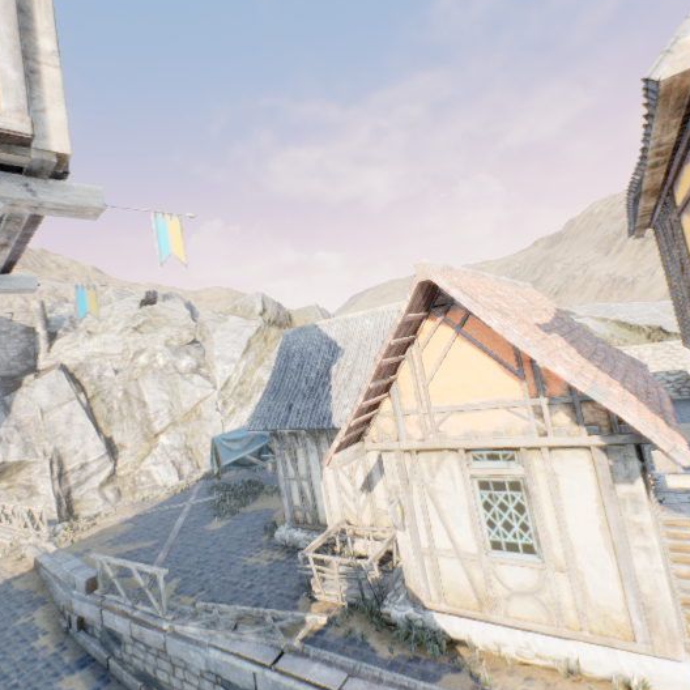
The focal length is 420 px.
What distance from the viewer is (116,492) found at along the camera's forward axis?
106ft

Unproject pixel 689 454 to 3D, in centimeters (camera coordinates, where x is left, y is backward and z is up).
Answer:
(-393, -509, -123)

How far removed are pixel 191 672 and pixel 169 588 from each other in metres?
2.74

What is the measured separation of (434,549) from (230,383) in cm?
2856

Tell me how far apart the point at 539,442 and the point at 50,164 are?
6.83 meters

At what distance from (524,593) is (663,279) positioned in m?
80.0

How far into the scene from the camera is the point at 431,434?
7543mm

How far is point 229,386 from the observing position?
1345 inches

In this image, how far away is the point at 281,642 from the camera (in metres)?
8.04

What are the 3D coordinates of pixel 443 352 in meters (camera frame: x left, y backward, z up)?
(-1.66, -7.25, -0.09)

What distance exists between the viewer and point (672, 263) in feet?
28.9

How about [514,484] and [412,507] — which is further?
[412,507]

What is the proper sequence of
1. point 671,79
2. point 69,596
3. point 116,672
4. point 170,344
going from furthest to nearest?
point 170,344 → point 69,596 → point 116,672 → point 671,79

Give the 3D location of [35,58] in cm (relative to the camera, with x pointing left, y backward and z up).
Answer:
(220, -273, 204)

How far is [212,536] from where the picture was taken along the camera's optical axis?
14356mm

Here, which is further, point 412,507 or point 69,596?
point 69,596

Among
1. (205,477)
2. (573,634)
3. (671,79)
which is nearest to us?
(671,79)

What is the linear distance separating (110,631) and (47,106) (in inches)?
492

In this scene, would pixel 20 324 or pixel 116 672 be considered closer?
pixel 116 672

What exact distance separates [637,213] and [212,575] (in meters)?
13.4

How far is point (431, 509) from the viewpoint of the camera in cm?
788

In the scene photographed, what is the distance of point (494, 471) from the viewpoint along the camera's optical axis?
23.6 ft

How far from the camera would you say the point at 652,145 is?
4.83 meters
